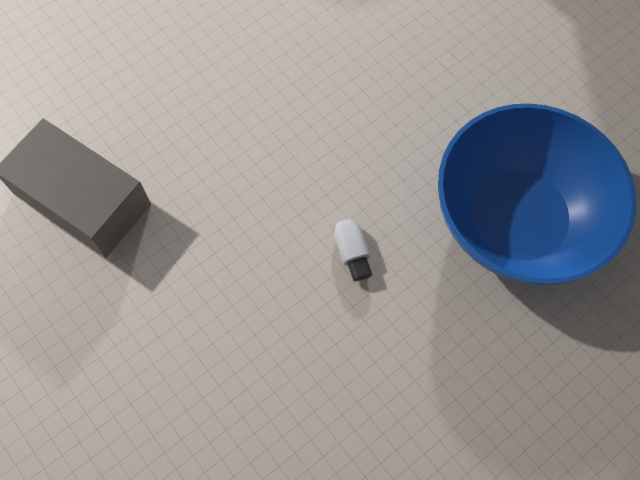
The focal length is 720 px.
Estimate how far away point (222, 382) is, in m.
0.429
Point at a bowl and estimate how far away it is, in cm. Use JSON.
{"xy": [536, 194], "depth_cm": 47.4}
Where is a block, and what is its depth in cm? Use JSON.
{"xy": [74, 187], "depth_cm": 43.7}
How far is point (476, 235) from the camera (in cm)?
46.0
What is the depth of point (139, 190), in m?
0.444
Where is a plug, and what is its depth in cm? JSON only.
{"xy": [353, 249], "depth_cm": 44.8}
